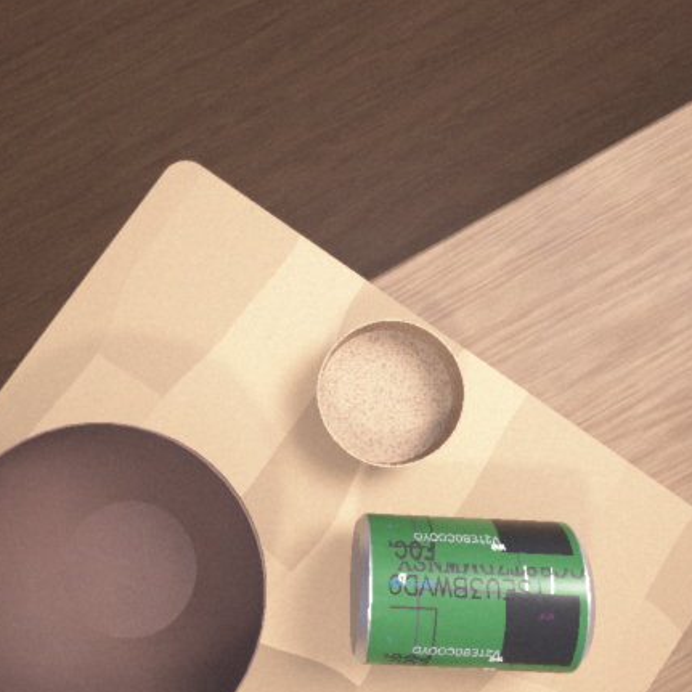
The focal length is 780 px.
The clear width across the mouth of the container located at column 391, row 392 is 7.6 centimetres.
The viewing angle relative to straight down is 8°.
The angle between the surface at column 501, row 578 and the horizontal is 20°.
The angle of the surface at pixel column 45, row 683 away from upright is 35°.
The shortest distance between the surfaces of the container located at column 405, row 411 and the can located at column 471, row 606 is 2.4 centimetres.
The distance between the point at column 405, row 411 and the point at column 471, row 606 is 11.7 centimetres.
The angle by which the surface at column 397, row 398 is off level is 0°.
